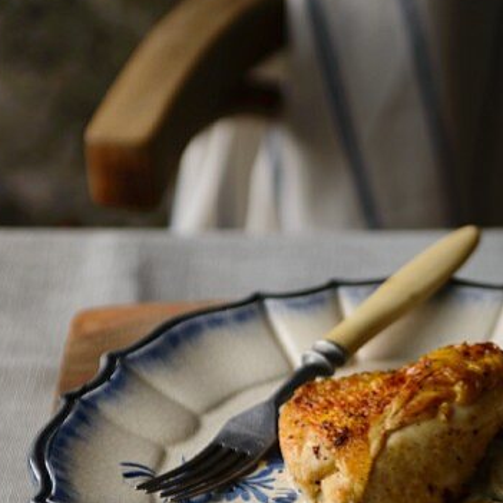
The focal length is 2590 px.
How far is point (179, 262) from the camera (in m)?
1.136
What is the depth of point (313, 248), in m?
1.149
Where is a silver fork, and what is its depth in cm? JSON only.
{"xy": [314, 366], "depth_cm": 94.4}
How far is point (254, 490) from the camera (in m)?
0.879
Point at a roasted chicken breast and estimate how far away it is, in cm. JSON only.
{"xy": [397, 443], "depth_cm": 84.7}
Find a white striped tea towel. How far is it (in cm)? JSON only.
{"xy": [410, 59], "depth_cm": 143.0}
